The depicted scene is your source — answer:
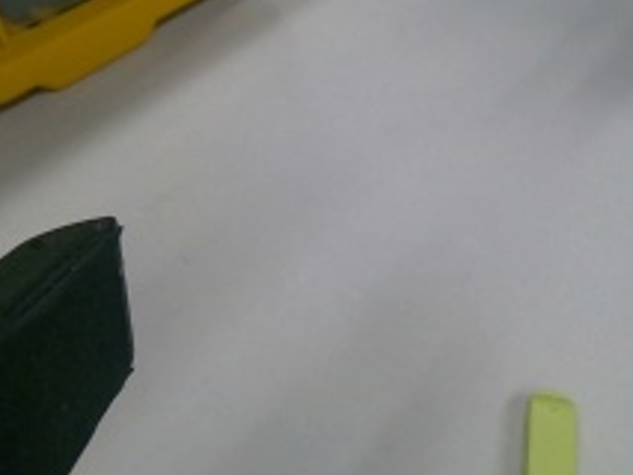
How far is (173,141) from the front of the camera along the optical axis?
0.27 m

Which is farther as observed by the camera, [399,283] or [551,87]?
[551,87]

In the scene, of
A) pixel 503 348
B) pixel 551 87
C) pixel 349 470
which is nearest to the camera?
pixel 349 470

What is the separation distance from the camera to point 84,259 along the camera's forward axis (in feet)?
0.27

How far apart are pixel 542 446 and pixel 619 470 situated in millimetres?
26

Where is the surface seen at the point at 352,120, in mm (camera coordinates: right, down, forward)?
(16, -51, 276)

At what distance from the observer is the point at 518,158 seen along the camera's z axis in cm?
25.9

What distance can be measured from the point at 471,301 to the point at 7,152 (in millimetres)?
193

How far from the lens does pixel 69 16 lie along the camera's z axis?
284 mm

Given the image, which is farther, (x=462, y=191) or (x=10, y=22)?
(x=10, y=22)

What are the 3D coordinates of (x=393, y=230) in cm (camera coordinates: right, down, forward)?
(2.9, -0.3, 23.8)

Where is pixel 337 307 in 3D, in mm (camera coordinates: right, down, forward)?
(7, 23, 218)

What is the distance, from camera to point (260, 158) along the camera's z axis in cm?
26.3

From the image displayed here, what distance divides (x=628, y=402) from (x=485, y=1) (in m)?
0.23

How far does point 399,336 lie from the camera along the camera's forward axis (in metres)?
0.21

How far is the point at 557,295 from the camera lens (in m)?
0.22

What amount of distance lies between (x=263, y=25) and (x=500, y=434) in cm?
22.6

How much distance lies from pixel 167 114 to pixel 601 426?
0.21 meters

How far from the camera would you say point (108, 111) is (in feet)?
0.93

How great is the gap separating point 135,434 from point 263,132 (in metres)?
0.13

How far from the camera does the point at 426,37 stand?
313mm

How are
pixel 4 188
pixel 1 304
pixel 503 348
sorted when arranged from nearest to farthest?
1. pixel 1 304
2. pixel 503 348
3. pixel 4 188
